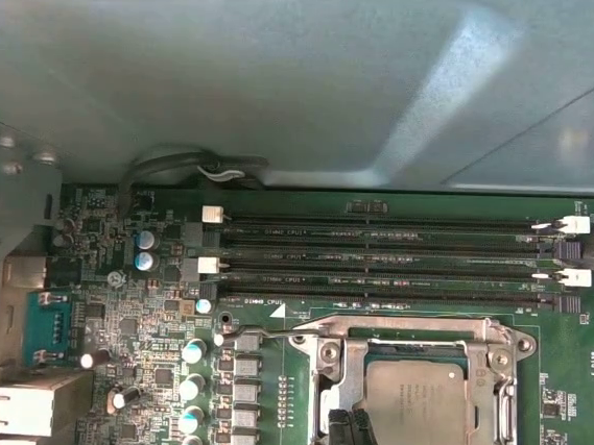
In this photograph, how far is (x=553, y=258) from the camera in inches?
6.57

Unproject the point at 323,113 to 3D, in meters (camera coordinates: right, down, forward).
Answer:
(0.007, -0.028, 0.106)

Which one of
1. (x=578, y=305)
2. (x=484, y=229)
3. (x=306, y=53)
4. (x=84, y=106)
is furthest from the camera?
(x=484, y=229)

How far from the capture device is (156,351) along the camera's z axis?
17.7 centimetres

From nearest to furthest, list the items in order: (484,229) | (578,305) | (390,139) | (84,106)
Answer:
(84,106)
(390,139)
(578,305)
(484,229)

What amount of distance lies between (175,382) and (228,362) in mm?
25

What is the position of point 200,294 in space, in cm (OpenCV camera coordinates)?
(-3.8, 2.8, 16.1)

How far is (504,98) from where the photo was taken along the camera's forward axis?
86mm

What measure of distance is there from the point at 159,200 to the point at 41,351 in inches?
3.23

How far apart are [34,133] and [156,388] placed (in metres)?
0.115

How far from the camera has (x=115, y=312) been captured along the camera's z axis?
180 millimetres

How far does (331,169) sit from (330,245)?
0.034 m

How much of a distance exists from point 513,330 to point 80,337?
0.186 m

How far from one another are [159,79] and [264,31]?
3.0 centimetres

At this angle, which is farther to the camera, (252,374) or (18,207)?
(252,374)

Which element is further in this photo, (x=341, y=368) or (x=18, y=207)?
(x=341, y=368)

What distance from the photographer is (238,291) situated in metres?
0.178

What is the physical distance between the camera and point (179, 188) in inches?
7.34

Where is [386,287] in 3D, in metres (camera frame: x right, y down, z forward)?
(0.038, 0.028, 0.175)

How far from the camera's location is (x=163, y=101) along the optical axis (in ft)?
0.327

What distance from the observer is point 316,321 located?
0.176 metres

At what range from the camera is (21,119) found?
10.7cm

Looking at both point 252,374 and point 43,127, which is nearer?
point 43,127
